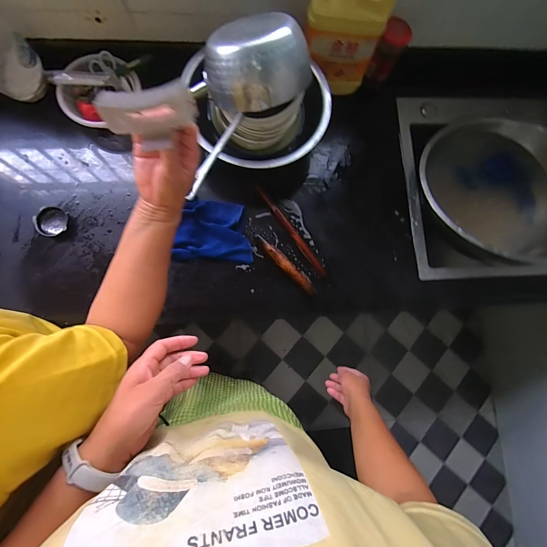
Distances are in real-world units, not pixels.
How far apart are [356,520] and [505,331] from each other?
1402 millimetres

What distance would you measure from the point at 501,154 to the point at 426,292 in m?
0.770

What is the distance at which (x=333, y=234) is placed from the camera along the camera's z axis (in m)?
0.658

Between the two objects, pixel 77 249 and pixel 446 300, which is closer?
pixel 77 249

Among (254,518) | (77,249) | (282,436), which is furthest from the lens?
(77,249)

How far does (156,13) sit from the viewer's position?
0.578 meters

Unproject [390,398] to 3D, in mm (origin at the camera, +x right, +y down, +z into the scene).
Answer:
(532, 569, 1329)

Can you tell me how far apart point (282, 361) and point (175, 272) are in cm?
87.6

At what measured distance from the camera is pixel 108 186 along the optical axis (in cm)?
61.9

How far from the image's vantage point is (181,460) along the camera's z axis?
0.284 meters

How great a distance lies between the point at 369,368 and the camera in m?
1.336

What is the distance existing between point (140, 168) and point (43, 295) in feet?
1.366

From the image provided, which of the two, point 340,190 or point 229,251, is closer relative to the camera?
point 229,251

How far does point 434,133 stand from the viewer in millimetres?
702

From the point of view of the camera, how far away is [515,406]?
50.86 inches

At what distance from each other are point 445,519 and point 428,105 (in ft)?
2.677

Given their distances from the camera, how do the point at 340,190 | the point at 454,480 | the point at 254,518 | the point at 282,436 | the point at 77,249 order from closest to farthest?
the point at 254,518 → the point at 282,436 → the point at 77,249 → the point at 340,190 → the point at 454,480

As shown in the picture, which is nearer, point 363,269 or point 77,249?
point 77,249

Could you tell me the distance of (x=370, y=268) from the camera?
4.407 feet

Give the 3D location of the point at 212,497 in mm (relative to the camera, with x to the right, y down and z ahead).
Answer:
(-48, 176, 229)

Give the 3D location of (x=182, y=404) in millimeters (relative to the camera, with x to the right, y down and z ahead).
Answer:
(-210, 303, 675)

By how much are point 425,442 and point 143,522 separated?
1474mm

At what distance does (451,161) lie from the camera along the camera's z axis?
2.319 ft
